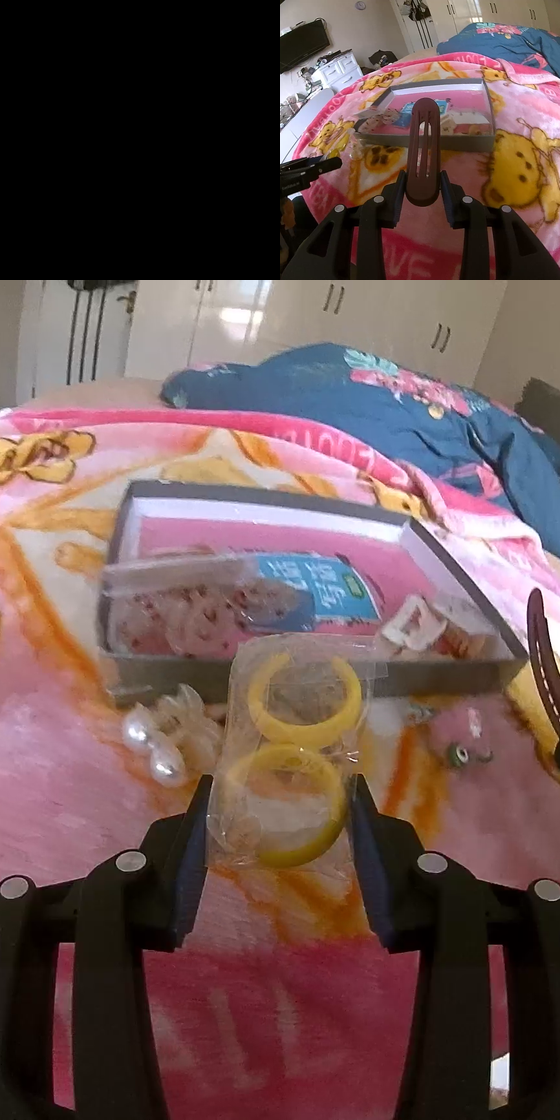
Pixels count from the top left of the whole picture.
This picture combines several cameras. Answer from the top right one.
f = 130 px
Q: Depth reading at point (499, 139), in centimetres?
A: 20.4 cm
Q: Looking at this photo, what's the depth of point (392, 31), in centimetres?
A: 221.6 cm
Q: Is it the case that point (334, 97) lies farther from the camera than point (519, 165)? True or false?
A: true
